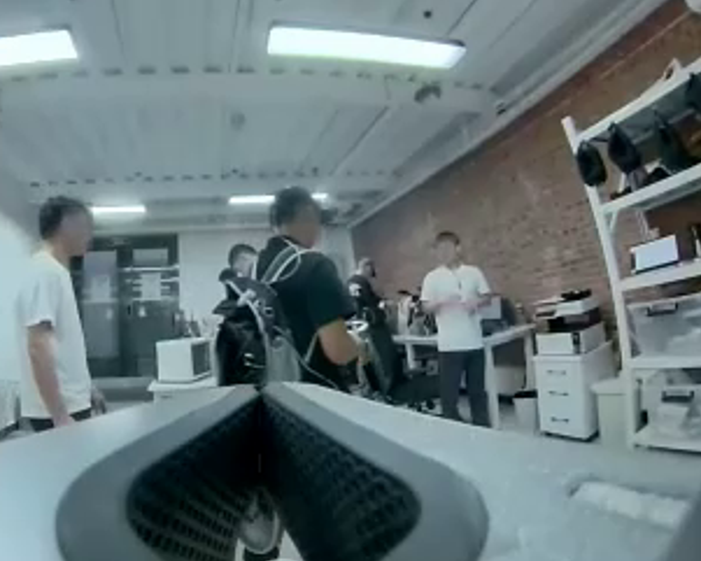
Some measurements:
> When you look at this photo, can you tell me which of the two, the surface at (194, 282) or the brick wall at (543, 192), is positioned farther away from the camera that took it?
the surface at (194, 282)
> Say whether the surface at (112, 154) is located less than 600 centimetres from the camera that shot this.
yes
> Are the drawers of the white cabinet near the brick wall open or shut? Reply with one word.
Shut
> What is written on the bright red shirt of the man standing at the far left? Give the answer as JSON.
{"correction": "The man at the far left is wearing a white shirt, not a bright red one, and no writing can be seen on it."}
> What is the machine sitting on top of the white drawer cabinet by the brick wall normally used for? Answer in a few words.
Printing documents
